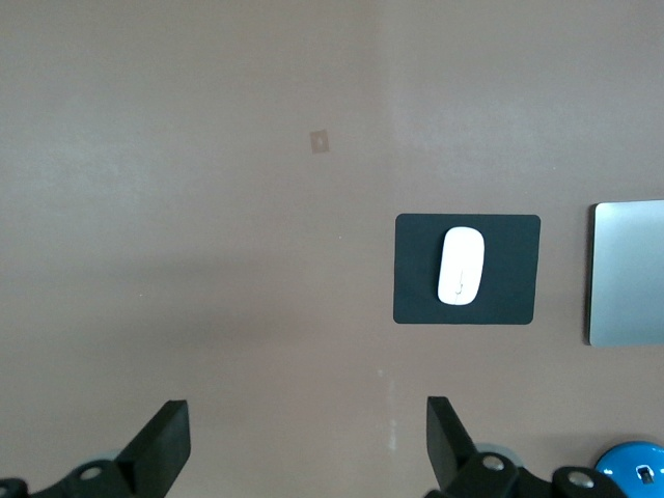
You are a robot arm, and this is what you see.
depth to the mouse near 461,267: 56.5 centimetres
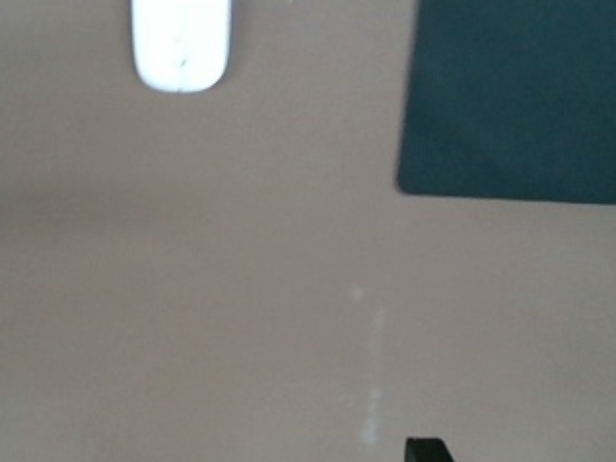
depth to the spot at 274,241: 53.2 centimetres
